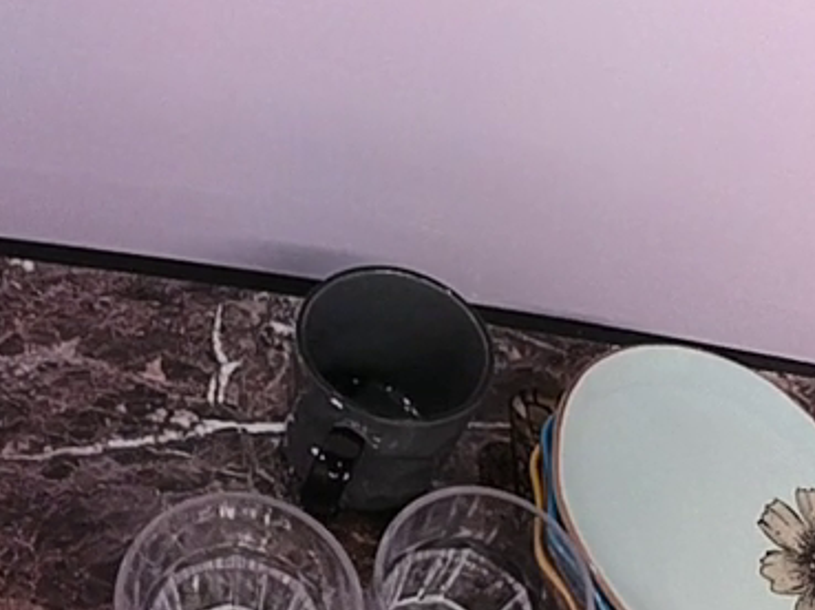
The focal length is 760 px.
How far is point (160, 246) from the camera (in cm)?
45.2
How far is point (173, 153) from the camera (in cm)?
40.2
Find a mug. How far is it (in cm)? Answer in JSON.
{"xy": [389, 348], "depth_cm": 38.5}
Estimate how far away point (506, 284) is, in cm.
50.4
